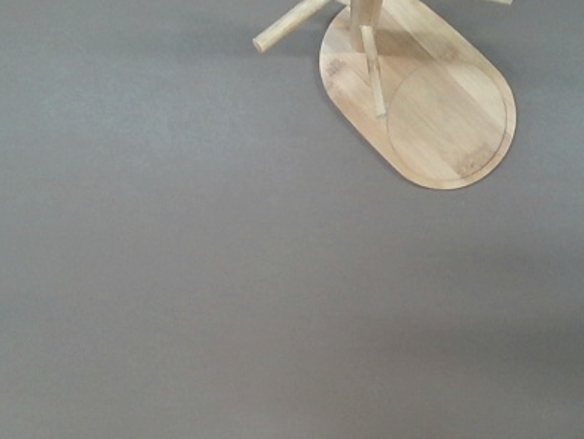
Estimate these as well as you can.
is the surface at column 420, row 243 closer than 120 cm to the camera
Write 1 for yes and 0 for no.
1
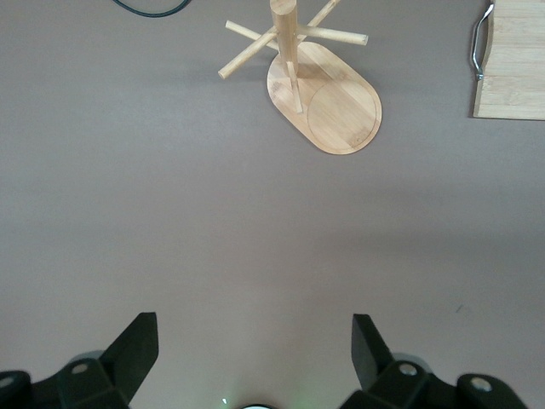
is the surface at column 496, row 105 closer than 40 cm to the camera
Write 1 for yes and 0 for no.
0
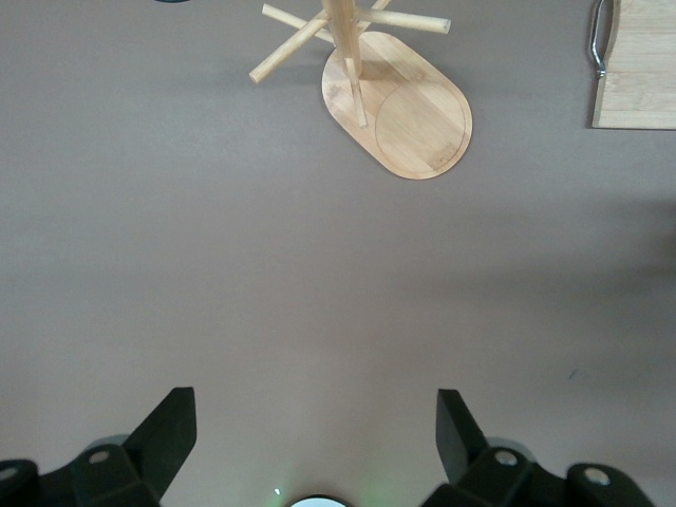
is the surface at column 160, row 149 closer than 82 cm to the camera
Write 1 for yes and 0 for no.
1
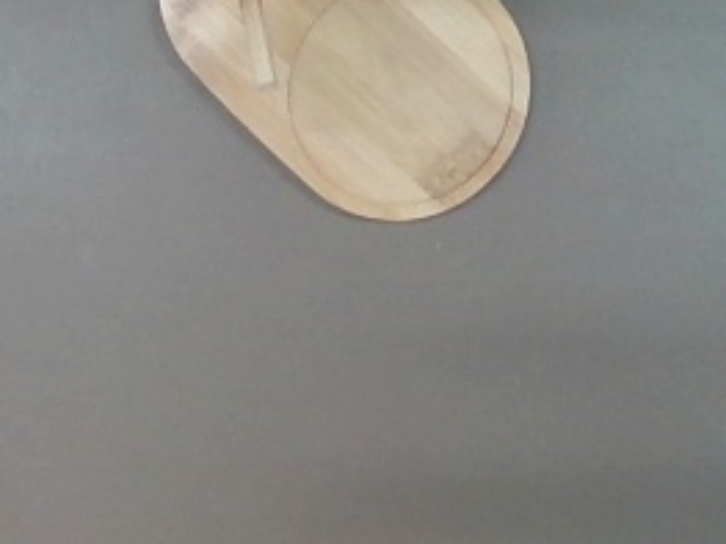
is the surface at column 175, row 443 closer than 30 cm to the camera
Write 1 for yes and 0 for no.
0
